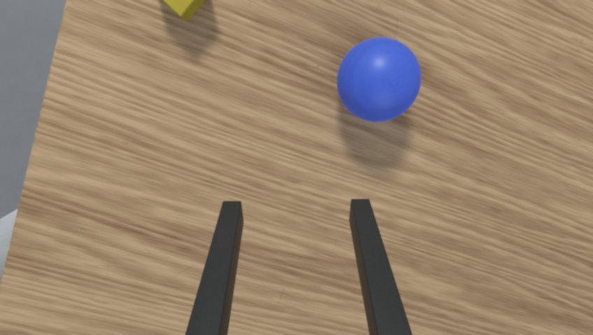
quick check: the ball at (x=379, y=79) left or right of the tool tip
Right.
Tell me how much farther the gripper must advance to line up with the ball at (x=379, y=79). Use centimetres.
Around 12.7 centimetres.
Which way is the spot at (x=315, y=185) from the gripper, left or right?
Right.
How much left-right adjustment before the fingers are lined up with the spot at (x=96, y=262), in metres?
Left: 0.156 metres.
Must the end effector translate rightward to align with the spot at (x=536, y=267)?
Yes.
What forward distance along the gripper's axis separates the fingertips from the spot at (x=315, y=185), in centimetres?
Around 14.3 centimetres.
